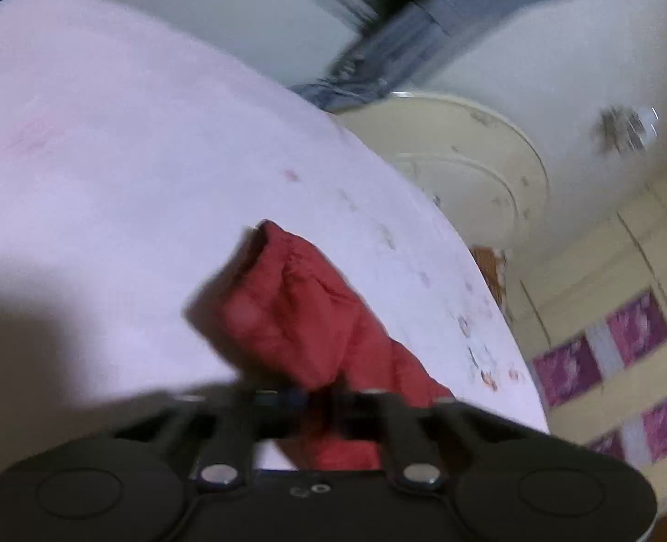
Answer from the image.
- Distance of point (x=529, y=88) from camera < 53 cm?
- Nope.
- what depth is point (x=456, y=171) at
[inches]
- Approximately 43.1 in.
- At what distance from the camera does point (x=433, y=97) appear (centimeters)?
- Approximately 84.0 cm.
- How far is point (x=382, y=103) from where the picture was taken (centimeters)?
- Approximately 82.5 cm.
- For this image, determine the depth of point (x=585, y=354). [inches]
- Approximately 73.5 in.
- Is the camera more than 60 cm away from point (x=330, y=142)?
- Nope.
